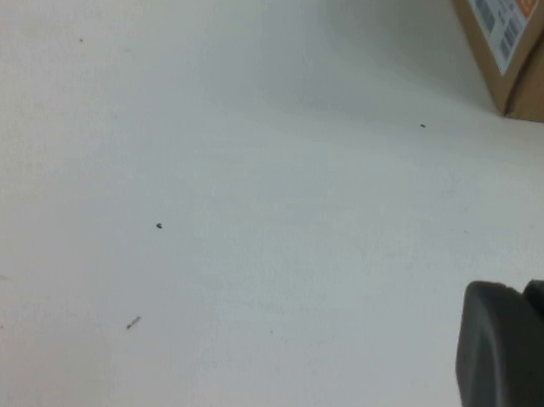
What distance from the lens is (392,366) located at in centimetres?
24.1

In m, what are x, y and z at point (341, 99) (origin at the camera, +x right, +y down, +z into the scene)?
(0.040, -0.060, 0.368)

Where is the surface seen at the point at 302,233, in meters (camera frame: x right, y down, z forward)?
(0.014, 0.014, 0.284)

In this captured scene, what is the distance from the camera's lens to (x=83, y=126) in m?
0.31

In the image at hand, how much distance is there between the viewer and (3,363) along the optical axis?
21.8 cm

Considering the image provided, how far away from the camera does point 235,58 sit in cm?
38.2

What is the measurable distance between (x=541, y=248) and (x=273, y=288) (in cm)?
13.4

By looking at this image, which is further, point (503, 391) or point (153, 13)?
point (153, 13)

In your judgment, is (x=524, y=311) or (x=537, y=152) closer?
(x=524, y=311)

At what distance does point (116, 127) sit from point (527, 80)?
227 mm

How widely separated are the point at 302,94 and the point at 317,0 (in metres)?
0.12

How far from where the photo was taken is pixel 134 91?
34.1 cm

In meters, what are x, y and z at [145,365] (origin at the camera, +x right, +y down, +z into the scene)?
(-0.045, 0.057, 0.226)

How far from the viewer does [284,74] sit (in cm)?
37.7

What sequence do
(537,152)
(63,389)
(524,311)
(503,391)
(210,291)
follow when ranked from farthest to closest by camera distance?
(537,152)
(210,291)
(63,389)
(524,311)
(503,391)

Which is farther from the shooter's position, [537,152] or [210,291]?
[537,152]

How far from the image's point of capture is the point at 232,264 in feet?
0.87

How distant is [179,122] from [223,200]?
6.0 centimetres

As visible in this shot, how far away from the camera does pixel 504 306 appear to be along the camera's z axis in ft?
0.33

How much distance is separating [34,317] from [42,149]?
0.312 ft

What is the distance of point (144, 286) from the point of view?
0.821 feet

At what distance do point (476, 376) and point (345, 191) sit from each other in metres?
0.23

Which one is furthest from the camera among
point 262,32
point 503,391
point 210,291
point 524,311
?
point 262,32
